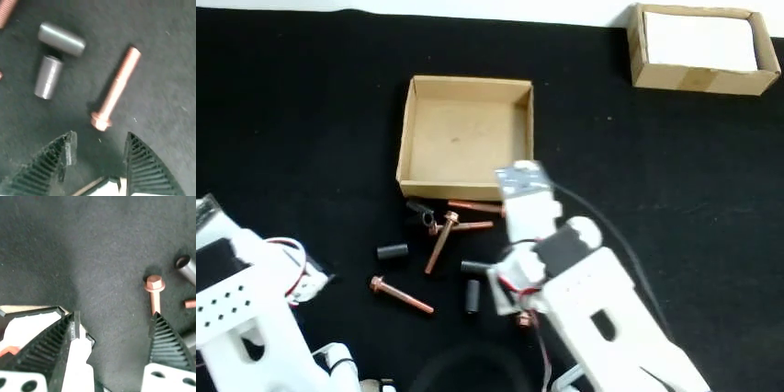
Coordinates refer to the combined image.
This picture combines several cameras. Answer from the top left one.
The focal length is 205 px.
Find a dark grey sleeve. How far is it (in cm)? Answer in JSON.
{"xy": [48, 76], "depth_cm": 17.3}
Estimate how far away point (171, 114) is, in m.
0.19
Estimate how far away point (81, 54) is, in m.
0.17
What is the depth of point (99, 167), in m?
0.22
